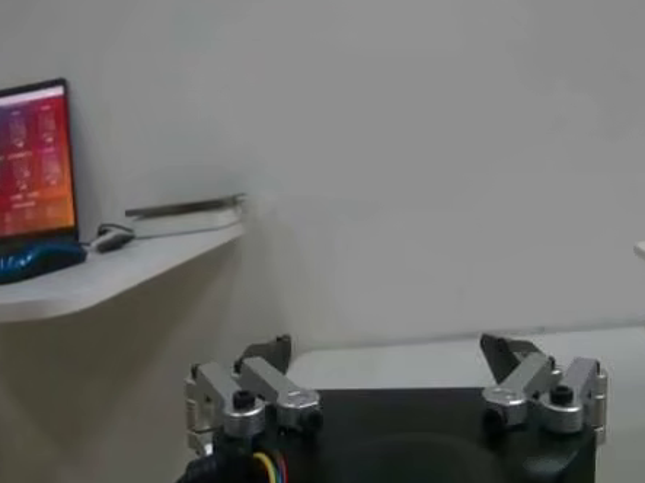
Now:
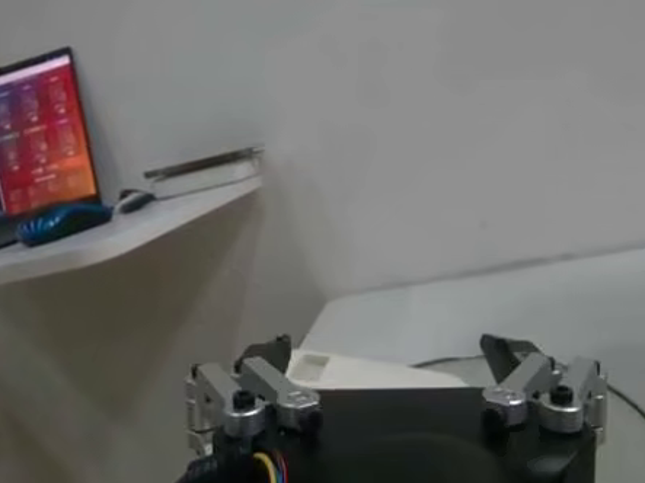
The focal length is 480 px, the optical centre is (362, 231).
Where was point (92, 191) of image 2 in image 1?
[70, 223]
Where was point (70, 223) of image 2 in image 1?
[42, 263]
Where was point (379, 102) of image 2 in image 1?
[366, 162]
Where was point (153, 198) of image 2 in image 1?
[132, 237]
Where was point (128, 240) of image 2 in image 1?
[100, 291]
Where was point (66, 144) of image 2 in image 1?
[49, 173]
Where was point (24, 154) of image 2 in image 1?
[4, 179]
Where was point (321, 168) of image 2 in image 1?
[304, 220]
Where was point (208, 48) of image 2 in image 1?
[203, 94]
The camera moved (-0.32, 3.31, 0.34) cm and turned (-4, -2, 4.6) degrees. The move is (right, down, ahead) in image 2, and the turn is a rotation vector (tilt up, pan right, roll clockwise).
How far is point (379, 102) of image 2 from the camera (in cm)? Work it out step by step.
Same point in image 1: (366, 162)
Lens distortion: small
With the camera's turn undone = (366, 162) rotated by (4, 2, -4.6) degrees = (376, 127)
Disparity in y = 127 - 102 = 25 px
Pixels from centre = 127 - 231 = -104 px
Depth = (focal length × move down - pixels from centre × move ahead) / disparity = (480 × 3.31 - (-104) × 0.34) / 25 = (1588.8 - (-35.36)) / 25 = 1624.16 / 25 = 65.0 cm
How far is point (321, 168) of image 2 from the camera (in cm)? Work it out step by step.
Same point in image 1: (304, 220)
Lens distortion: small
With the camera's turn undone = (304, 220) rotated by (4, 2, -4.6) degrees = (319, 191)
Disparity in y = 191 - 168 = 23 px
Pixels from centre = 191 - 231 = -40 px
Depth = (focal length × move down - pixels from centre × move ahead) / disparity = (480 × 3.31 - (-40) × 0.34) / 23 = (1588.8 - (-13.6)) / 23 = 1602.4 / 23 = 69.7 cm
